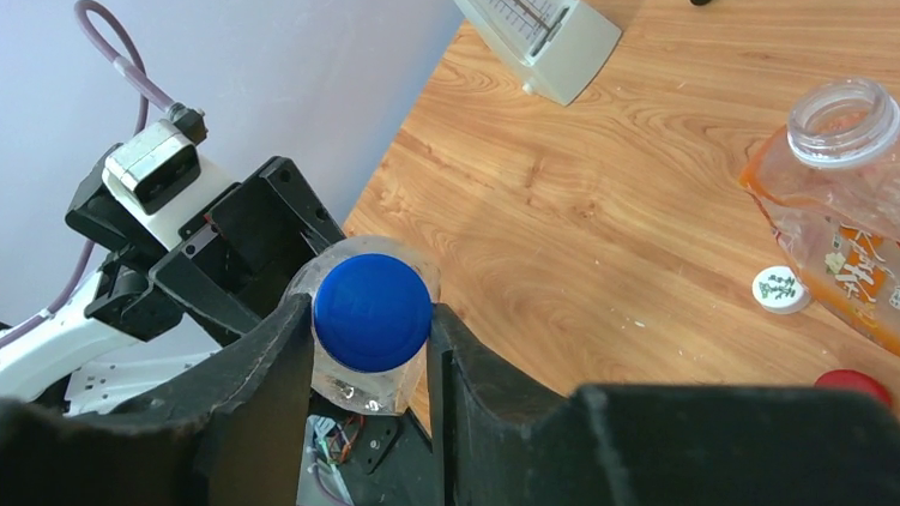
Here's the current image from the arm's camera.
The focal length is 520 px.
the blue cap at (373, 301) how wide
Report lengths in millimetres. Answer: Around 30mm.
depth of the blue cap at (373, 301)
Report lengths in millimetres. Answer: Around 132mm.
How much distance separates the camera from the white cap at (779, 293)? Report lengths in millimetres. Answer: Around 326mm.
